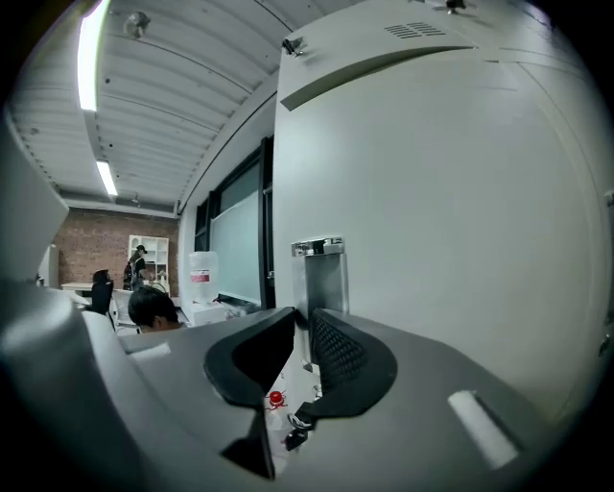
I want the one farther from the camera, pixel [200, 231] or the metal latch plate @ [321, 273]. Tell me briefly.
Pixel [200, 231].
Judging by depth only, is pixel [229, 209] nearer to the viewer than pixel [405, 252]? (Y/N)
N.
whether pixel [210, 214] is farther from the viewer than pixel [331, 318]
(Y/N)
Y.
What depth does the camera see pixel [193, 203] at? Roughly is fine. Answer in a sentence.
It's about 276 cm away.
